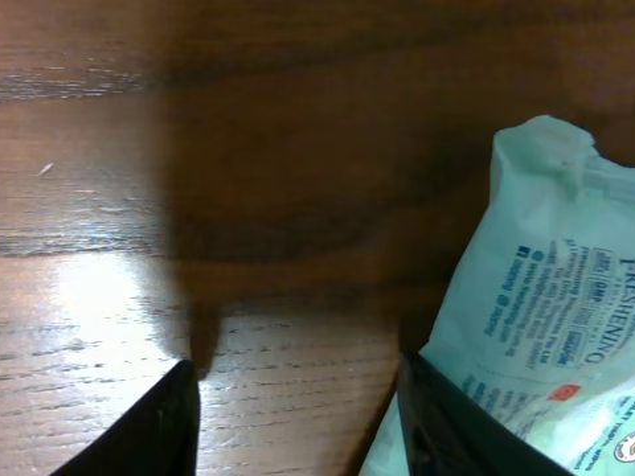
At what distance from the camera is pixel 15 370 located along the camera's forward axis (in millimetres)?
92

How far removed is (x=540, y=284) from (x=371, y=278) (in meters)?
0.034

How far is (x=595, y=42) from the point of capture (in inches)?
3.53

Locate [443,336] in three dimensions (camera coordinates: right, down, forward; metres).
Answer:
(0.027, 0.021, 0.095)

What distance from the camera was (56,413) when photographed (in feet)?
0.321

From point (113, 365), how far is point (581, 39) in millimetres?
122

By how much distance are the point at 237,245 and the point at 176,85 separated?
34 mm

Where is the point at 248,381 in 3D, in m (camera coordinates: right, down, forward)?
(-0.017, 0.035, 0.104)

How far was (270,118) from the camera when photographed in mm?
83

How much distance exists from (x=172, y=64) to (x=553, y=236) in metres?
0.078

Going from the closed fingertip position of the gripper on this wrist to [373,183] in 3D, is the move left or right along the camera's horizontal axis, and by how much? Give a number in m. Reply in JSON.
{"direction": "right", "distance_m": 0.018}

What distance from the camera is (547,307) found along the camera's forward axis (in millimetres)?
86

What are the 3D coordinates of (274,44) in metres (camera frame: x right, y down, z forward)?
(-0.008, -0.036, 0.078)

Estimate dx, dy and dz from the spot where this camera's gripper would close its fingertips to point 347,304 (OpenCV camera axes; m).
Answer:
(0.014, -0.019, 0.006)

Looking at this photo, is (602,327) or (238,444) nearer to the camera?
(602,327)

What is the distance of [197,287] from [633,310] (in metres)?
0.087

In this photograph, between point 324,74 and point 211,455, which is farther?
point 211,455

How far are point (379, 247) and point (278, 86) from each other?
0.041 meters

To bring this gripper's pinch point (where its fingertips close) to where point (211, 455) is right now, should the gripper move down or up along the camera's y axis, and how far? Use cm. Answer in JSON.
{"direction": "down", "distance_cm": 2.3}

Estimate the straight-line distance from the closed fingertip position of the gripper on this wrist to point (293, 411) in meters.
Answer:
0.018

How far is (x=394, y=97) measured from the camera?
3.38 inches

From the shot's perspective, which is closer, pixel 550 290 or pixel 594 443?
pixel 550 290

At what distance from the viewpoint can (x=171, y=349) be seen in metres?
0.097

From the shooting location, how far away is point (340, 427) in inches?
4.51

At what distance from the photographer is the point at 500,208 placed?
85mm
